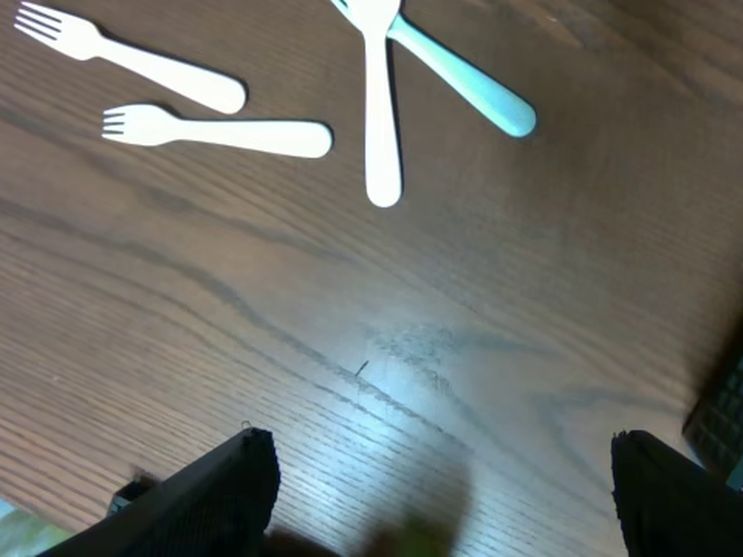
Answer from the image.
Centering the claw on the white utensil at (141,124) means moving it 20.0 centimetres left and 1.8 centimetres up.
In the tool frame, the white handle at (209,87) is offset from the fingertips by 15.2 centimetres left, 4.1 centimetres up and 28.2 centimetres forward.
Looking down the gripper's axis, the fingertips are behind the white utensil at (141,124) by 27.7 centimetres.
